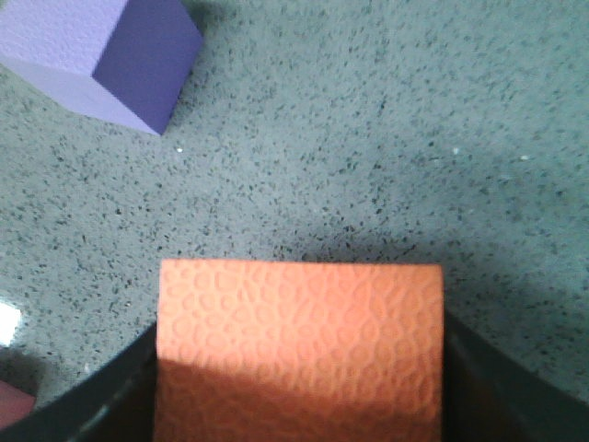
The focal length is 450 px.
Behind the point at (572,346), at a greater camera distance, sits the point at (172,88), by 6 centimeters.
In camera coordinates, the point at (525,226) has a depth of 18 centimeters.
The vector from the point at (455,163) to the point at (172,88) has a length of 14 centimeters.
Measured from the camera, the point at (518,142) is 19 centimeters away.
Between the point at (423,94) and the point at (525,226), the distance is 7 centimeters.
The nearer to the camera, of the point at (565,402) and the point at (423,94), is the point at (565,402).
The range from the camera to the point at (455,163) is 19 centimeters.
